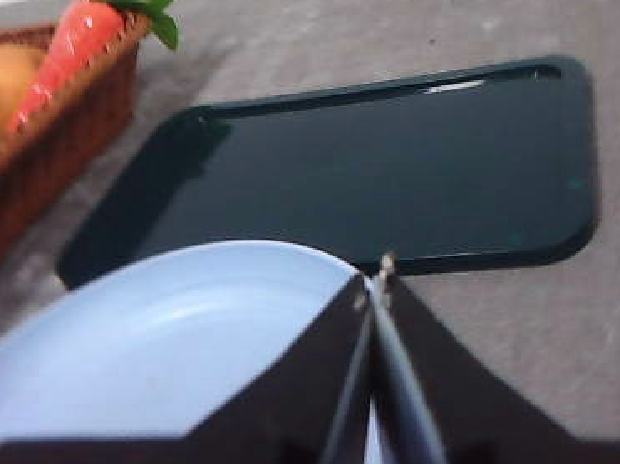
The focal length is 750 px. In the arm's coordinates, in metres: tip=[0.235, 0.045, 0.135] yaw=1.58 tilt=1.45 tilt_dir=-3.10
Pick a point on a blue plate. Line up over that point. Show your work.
Blue plate: at (128, 369)
Spot straight below the gripper: below the picture
Error right in the picture ≈ -0.132 m
Error up in the picture ≈ 0.133 m
Picture right, in the arm's axes = (cos(yaw), sin(yaw)) = (cos(1.58), sin(1.58)) = (-0.009, 1.000)
Picture up, in the arm's axes = (-sin(yaw), cos(yaw)) = (-1.000, -0.009)
Move = error right · picture right + error up · picture up = -0.132 · (-0.009, 1.000) + 0.133 · (-1.000, -0.009) = (-0.132, -0.133) m
New position = tip + move = (0.235, 0.045) + (-0.132, -0.133) = (0.103, -0.088) m
Length of the move = √((-0.132)² + (-0.133)²) = 0.187 m
Lined up before the move (within 0.02 m)? 0.187 ≥ 0.02, so no
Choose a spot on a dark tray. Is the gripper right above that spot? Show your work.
Dark tray: at (361, 168)
Spot straight below the gripper: below the picture
Error right in the picture ≈ -0.035 m
Error up in the picture ≈ 0.241 m
Picture right, in the arm's axes = (cos(yaw), sin(yaw)) = (cos(1.58), sin(1.58)) = (-0.009, 1.000)
Picture up, in the arm's axes = (-sin(yaw), cos(yaw)) = (-1.000, -0.009)
Move = error right · picture right + error up · picture up = -0.035 · (-0.009, 1.000) + 0.241 · (-1.000, -0.009) = (-0.241, -0.037) m
New position = tip + move = (0.235, 0.045) + (-0.241, -0.037) = (-0.006, 0.008) m
Length of the move = √((-0.241)² + (-0.037)²) = 0.244 m
Lined up (within 0.02 m)? 0.244 ≥ 0.02, so no
